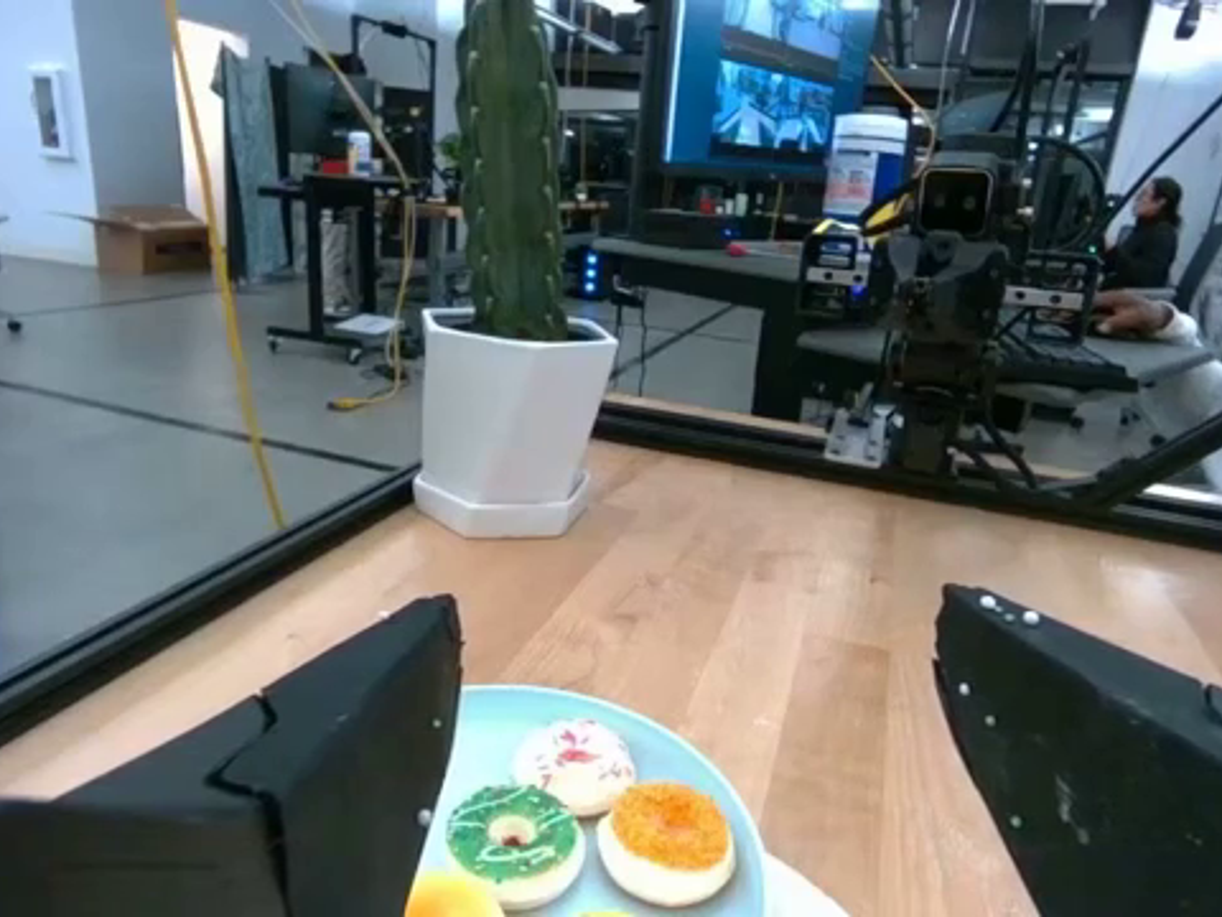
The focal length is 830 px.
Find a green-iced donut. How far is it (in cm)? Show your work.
Pixel: (515, 829)
Endpoints: (449, 846), (573, 817)
Size in the image = sqrt((573 - 449)^2 + (846 - 817)^2) = 127 px
True size: about 4.5 cm
Depth = focal length * true size / size in the image = 830 * 4.5 / 127 = 29.4 cm
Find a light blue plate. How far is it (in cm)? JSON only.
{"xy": [502, 711], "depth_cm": 36.5}
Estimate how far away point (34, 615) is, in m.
1.885
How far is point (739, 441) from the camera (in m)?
0.781
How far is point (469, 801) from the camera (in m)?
0.307
